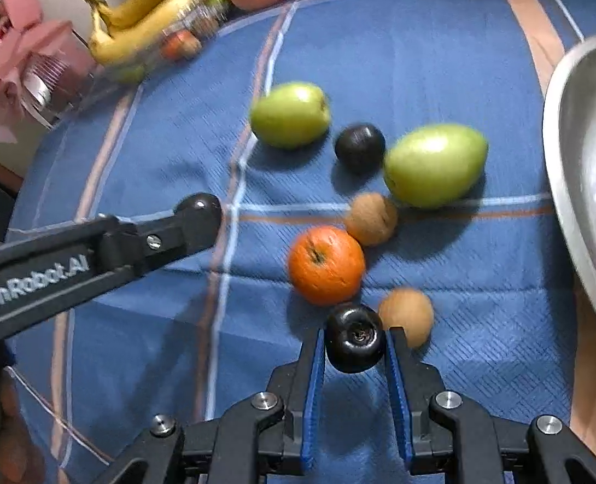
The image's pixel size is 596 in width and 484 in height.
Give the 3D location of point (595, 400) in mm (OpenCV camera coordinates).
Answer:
(129, 71, 91)

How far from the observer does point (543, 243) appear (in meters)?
0.12

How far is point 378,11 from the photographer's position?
0.718 ft

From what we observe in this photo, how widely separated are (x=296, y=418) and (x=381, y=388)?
0.260 ft

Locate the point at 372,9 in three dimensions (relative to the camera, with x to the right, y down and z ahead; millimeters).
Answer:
(52, -192, 222)

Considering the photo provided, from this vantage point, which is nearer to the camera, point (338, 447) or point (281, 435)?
point (281, 435)

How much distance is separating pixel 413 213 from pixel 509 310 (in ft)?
0.22

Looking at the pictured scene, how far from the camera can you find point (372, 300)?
0.16m

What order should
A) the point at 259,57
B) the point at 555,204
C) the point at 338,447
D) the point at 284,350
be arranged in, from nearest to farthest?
1. the point at 555,204
2. the point at 338,447
3. the point at 284,350
4. the point at 259,57

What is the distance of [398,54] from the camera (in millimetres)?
194

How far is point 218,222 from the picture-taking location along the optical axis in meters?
0.15

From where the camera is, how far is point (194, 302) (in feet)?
0.67

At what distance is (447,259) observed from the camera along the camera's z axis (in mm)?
145

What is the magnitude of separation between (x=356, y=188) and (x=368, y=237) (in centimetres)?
3.6

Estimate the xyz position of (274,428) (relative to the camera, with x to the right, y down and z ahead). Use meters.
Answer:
(-0.007, 0.046, 0.074)

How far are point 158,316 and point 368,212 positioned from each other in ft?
0.52

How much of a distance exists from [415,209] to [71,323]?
12.65 inches

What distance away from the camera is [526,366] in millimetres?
112

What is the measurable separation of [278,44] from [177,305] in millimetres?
222

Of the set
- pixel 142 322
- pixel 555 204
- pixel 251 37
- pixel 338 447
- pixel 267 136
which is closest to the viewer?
pixel 555 204

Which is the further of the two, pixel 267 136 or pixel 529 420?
pixel 267 136

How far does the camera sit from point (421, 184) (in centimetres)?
13.6

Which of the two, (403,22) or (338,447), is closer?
(338,447)
